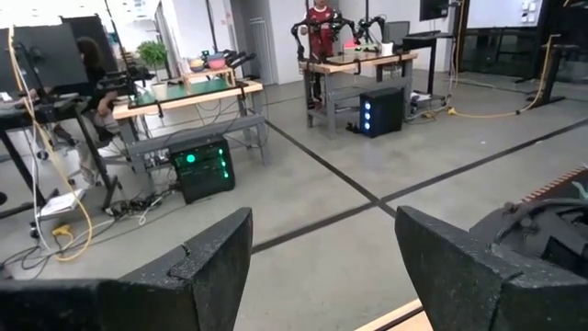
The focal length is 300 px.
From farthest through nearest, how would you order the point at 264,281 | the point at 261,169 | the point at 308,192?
the point at 261,169 > the point at 308,192 > the point at 264,281

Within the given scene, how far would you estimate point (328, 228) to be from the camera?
6.618 ft

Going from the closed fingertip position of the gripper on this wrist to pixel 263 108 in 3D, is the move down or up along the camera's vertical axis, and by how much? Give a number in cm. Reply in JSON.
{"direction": "up", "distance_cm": 58.2}

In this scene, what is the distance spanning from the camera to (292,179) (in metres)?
2.640

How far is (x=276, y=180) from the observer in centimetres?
265.3

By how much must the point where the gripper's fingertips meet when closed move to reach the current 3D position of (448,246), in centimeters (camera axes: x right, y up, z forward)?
(2.8, -0.1, -3.5)

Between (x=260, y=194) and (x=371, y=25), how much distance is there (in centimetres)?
220.1

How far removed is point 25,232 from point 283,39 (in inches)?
172.29

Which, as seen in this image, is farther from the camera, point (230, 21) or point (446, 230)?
point (230, 21)

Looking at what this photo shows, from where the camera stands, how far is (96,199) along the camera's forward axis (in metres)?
2.483

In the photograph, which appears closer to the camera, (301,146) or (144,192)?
(144,192)

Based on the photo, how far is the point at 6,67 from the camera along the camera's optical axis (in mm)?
1893

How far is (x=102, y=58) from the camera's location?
2.656 m

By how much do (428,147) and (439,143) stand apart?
0.153 meters

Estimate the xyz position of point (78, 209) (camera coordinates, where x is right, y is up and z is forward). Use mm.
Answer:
(-1789, -332, 2411)

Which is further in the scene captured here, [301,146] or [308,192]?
[301,146]

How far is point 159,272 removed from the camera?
6.0cm

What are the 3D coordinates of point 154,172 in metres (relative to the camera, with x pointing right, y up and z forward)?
(-1.321, -0.035, 2.754)

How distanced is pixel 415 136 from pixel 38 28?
10.872 ft

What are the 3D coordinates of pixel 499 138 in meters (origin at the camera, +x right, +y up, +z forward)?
(2.016, 0.301, 2.930)

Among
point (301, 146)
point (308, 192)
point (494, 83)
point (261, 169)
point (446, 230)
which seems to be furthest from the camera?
point (494, 83)

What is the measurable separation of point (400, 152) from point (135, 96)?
243.0 centimetres

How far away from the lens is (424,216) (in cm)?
9.4

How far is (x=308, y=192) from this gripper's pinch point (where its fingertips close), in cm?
232.9

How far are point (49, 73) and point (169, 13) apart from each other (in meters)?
2.623

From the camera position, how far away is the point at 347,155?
2.941 m

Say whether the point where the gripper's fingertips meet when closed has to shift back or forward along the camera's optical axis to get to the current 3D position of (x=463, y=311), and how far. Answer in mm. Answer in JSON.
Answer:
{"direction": "back", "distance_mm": 39}
